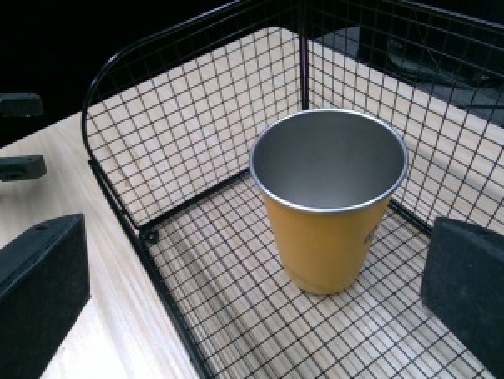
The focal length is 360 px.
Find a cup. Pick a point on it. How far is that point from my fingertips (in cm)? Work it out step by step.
Where the fingertips would meet: at (246, 221), depth: about 11.2 cm
Cup: at (329, 154), depth: about 25.0 cm
Ahead = object depth - fingertip depth = 25.0 - 11.2 = 13.8 cm
Right of the fingertips: about 6.8 cm
Down from the fingertips: about -3.8 cm
Straight-line distance = sqrt(ahead^2 + right^2 + down^2) = sqrt(13.8^2 + 6.8^2 + (-3.8)^2) = 15.8 cm
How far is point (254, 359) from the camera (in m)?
0.250
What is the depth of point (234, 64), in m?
0.538
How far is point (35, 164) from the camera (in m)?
0.333
